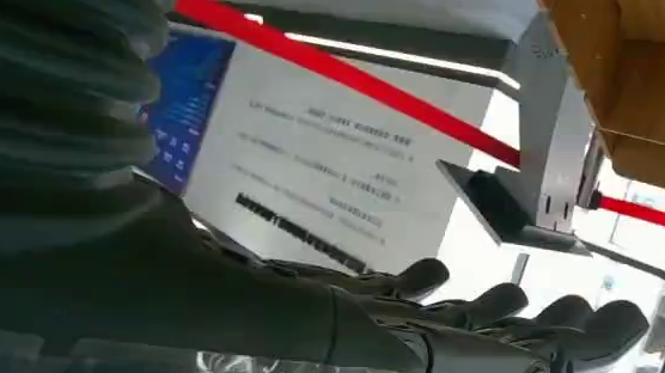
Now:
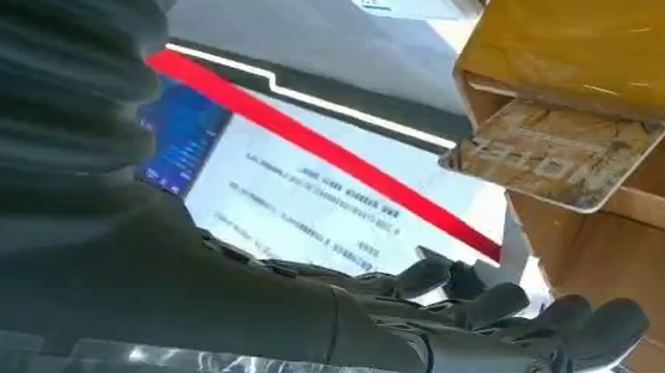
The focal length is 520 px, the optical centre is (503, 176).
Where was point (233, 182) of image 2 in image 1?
[242, 131]
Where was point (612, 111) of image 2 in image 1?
out of view
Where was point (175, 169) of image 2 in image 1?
[182, 126]
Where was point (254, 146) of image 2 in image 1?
[256, 93]
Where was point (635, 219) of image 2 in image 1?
out of view
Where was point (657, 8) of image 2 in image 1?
out of view
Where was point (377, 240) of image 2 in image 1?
[392, 170]
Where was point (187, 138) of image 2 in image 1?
[188, 93]
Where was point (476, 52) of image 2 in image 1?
out of view
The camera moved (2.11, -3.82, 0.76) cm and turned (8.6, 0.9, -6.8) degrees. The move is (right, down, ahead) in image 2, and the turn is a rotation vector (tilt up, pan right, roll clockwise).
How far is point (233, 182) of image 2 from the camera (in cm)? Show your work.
Same point in image 1: (242, 131)
Lens distortion: small
Without the rotation = (242, 131) rotated by (-8.6, -0.9, 6.8) degrees = (236, 178)
Parallax in y = 178 − 182 = -4 px, too small to triangulate
Depth by eye ≈ 427.5 cm
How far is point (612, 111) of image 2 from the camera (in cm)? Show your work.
Same point in image 1: out of view, so can't triangulate
Depth by eye ≈ 14.7 cm
